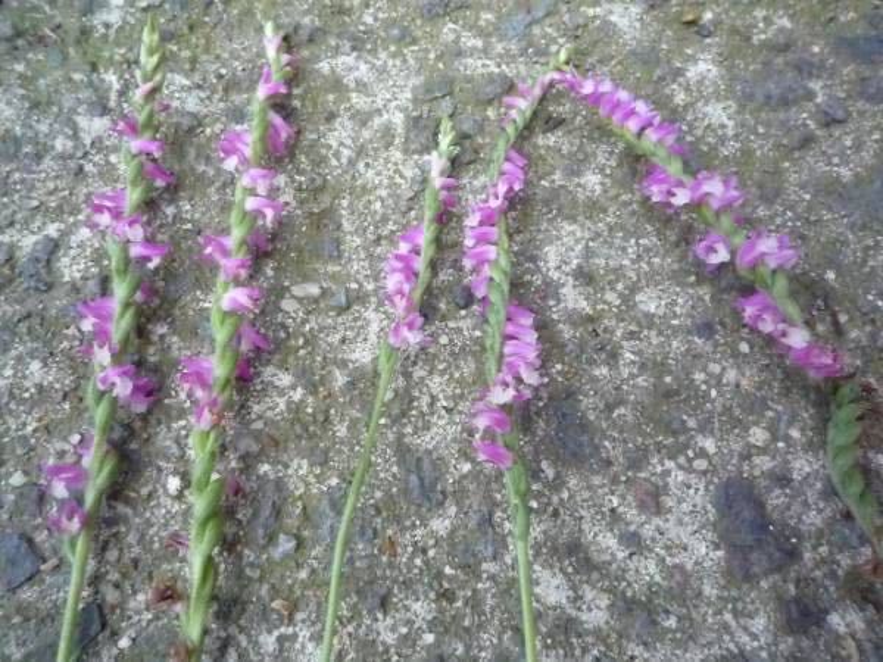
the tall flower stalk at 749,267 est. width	1.4 centimeters
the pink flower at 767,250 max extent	1.1 centimeters
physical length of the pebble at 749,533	1.7 centimeters
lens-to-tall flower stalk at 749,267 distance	23.6 centimeters
